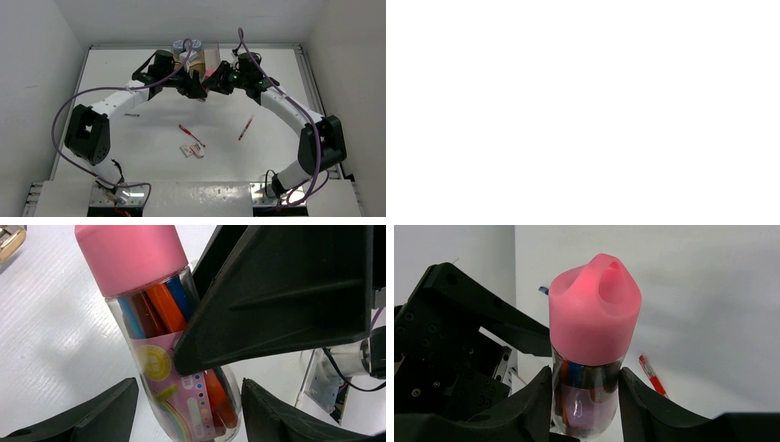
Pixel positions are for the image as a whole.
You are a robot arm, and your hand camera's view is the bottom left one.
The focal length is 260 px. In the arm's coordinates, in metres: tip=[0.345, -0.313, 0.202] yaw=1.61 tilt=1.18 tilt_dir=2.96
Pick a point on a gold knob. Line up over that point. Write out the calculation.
Gold knob: at (5, 241)
Spot straight below the gripper: (186, 384)
Gap right in the picture ≈ -0.123 m
Gap up in the picture ≈ 0.146 m
Picture right, in the arm's axes = (cos(yaw), sin(yaw)) = (cos(1.61), sin(1.61)) = (-0.039, 0.999)
Picture up, in the arm's axes = (-sin(yaw), cos(yaw)) = (-0.999, -0.039)
Move = gap right × picture right + gap up × picture up = -0.123 × (-0.039, 0.999) + 0.146 × (-0.999, -0.039) = (-0.141, -0.129) m
New position = tip + move = (0.345, -0.313) + (-0.141, -0.129) = (0.204, -0.442) m
Distance to move = √((-0.141)² + (-0.129)²) = 0.191 m
Already lined up (within 0.02 m)? 0.191 ≥ 0.02, so no
